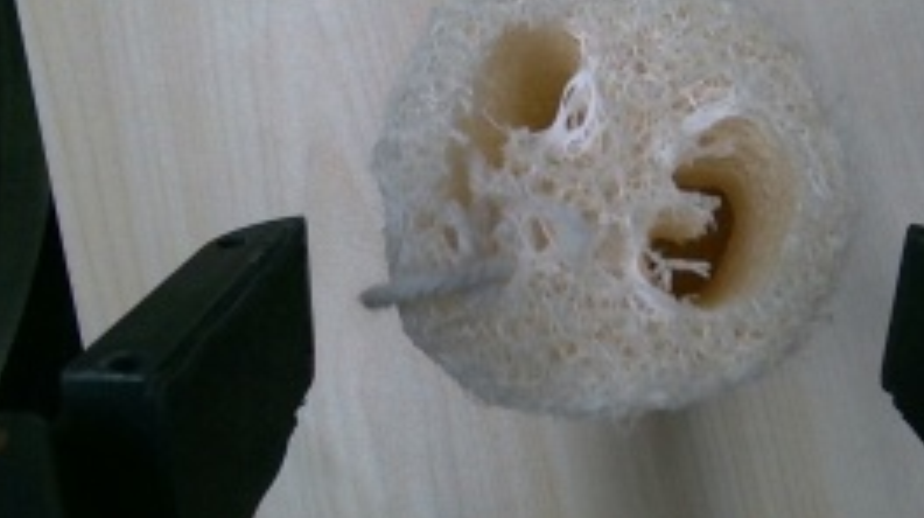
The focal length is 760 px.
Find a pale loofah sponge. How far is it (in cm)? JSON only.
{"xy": [610, 169], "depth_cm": 9.2}
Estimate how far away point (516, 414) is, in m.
0.173
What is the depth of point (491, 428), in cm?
17.4
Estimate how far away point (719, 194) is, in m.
0.093
